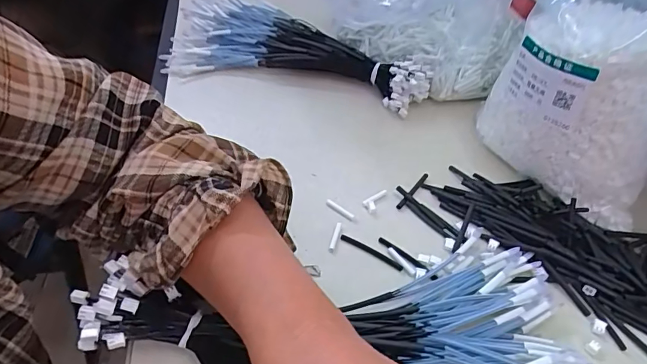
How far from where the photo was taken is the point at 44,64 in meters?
0.223

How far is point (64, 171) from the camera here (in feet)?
0.800

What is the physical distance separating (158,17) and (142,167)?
93.7 cm

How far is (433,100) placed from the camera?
48.2 cm

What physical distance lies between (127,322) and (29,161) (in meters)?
0.095

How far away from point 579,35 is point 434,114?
0.183m

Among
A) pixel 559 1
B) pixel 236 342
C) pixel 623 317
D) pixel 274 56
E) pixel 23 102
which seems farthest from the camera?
pixel 274 56

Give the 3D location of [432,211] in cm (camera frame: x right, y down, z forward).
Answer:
(8.7, 2.4, 36.2)

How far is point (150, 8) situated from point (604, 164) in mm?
1009

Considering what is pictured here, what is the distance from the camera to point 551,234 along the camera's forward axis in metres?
0.336

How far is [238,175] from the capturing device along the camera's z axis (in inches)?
9.36

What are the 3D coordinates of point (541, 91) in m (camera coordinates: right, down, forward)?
(0.163, -0.068, 0.340)

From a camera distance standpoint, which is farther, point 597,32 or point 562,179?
point 562,179

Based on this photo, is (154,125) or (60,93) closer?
(60,93)

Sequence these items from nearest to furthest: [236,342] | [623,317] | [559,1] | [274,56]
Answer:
1. [236,342]
2. [623,317]
3. [559,1]
4. [274,56]

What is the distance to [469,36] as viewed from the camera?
0.457 m

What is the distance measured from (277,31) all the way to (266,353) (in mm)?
433

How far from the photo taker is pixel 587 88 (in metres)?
0.318

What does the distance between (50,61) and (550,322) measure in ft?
1.063

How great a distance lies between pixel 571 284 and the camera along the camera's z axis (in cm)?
31.6

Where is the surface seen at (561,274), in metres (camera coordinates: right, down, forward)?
(0.167, 0.065, 0.319)

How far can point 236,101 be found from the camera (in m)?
0.485
